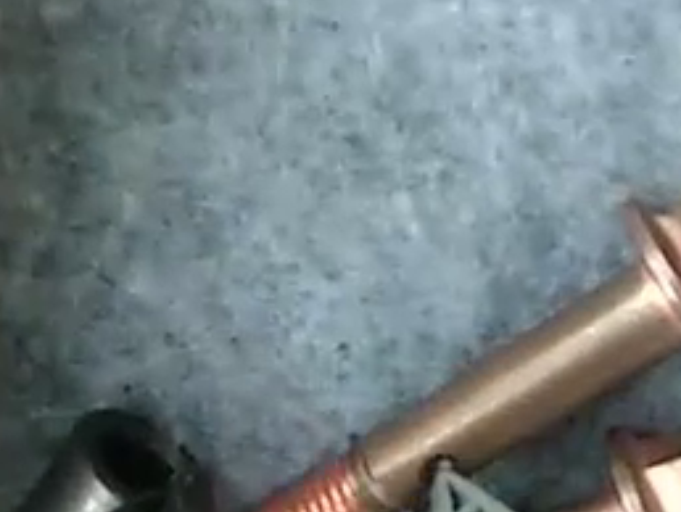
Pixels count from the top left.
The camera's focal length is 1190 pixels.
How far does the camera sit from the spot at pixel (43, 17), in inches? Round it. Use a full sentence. The spot at pixel (43, 17) lies at roughly 5 in from the camera.
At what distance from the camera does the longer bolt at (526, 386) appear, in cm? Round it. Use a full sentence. The longer bolt at (526, 386) has a depth from the camera of 12 cm.
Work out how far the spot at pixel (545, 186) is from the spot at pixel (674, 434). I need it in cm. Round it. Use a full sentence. Measured point to point, the spot at pixel (545, 186) and the spot at pixel (674, 434) are 3 cm apart.
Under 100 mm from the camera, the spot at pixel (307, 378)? no
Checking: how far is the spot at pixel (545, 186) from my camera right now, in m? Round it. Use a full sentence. The spot at pixel (545, 186) appears at a camera distance of 0.12 m.
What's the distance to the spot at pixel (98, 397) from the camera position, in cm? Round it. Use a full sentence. The spot at pixel (98, 397) lies at roughly 14 cm from the camera.
